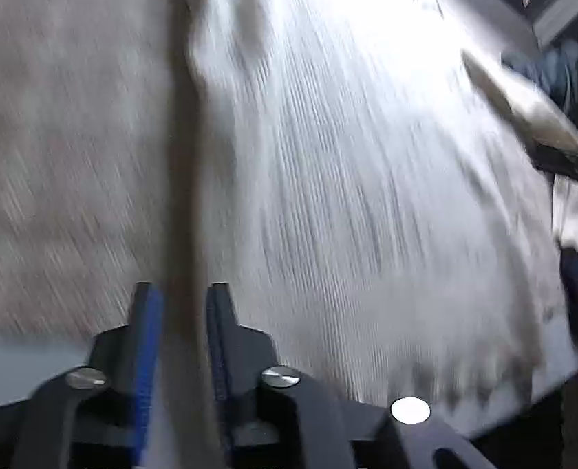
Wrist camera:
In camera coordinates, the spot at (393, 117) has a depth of 12.6 inches.
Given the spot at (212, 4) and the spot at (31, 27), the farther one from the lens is the spot at (212, 4).
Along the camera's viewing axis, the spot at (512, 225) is 14.8 inches out.
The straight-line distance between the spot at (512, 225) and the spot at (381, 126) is 7.2 inches.
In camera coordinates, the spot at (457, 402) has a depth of 10.0 inches.
